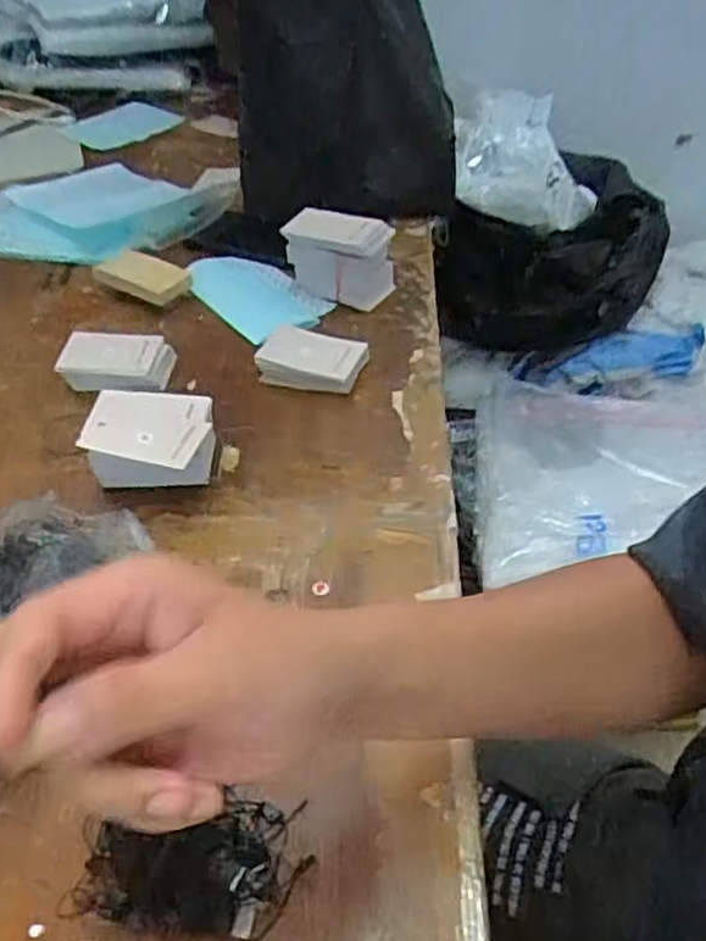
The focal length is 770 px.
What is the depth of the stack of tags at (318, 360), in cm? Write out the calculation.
Edge pixels: (257, 350), (360, 372)
True size ≈ 9.1 cm
Size in the image = √((360 − 257)² + (372 − 350)²) = 105 px
Distance from the camera = focal length × true size / size in the image = 770 × 9.1 / 105 = 66.7 cm
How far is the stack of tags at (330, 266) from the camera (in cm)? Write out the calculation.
Edge pixels: (280, 232), (394, 232)
True size ≈ 10.8 cm
Size in the image = 394 − 280 = 114 px
Distance from the camera = focal length × true size / size in the image = 770 × 10.8 / 114 = 72.9 cm
